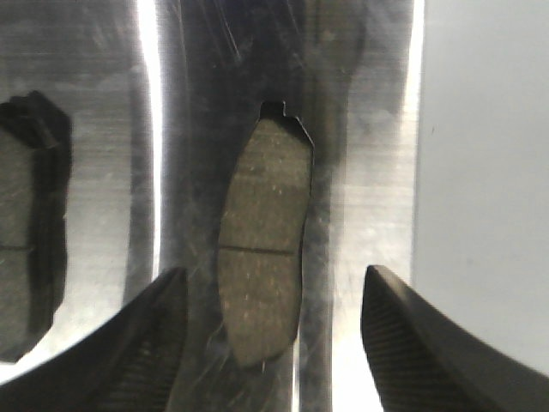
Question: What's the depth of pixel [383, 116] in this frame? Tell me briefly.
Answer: The camera is 18.3 cm from pixel [383, 116].

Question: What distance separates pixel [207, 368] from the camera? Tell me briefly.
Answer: Roughly 20.0 cm.

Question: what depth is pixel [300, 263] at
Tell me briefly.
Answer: Somewhere near 18.2 cm.

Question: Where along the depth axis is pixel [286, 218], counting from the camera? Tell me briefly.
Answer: It's roughly 18.0 cm from the lens.

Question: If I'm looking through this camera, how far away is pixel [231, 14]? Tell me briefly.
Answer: Roughly 18.2 cm.

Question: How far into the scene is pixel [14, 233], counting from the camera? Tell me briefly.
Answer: Somewhere near 18.8 cm.

